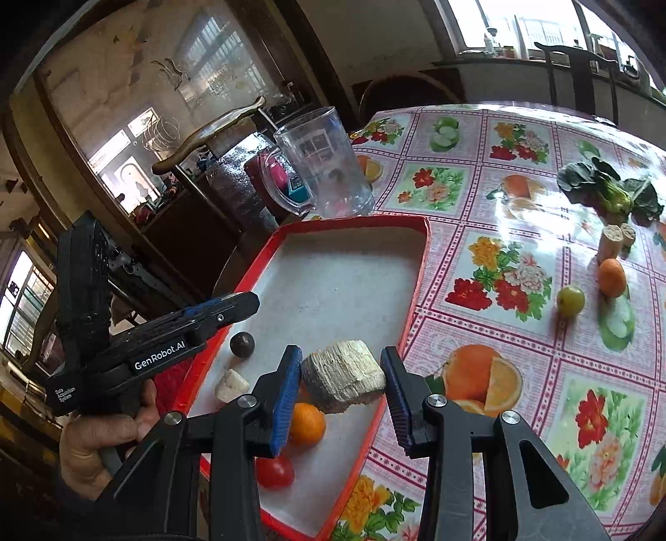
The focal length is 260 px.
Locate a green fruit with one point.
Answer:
(570, 300)

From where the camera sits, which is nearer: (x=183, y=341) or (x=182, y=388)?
(x=183, y=341)

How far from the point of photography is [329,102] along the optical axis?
1.437m

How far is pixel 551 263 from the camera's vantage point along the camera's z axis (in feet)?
0.588

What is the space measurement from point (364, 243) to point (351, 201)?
6.8cm

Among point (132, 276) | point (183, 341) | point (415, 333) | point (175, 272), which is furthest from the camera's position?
point (175, 272)

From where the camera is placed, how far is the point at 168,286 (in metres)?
1.031

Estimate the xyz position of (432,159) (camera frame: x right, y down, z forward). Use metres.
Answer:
(0.140, -0.192, 0.334)

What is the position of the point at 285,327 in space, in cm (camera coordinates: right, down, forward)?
(-5.6, 4.3, 26.1)

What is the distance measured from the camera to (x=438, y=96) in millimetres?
1150

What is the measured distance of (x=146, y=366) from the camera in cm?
10.1

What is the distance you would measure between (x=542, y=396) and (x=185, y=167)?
146.1cm

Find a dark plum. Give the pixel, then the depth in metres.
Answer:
[242,344], 0.246 metres

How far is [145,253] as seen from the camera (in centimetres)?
90.6

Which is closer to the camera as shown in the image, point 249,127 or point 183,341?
point 183,341

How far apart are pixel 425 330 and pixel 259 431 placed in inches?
6.46

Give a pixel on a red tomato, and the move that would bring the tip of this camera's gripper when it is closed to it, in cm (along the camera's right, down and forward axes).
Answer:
[275, 470], offset (-4.6, 9.5, 1.5)

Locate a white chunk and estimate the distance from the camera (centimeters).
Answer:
(230, 386), 20.6 centimeters

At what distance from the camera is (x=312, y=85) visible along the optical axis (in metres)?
1.211

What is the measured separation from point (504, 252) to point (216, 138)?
0.768m

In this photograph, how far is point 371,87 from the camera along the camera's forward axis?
1.351 m
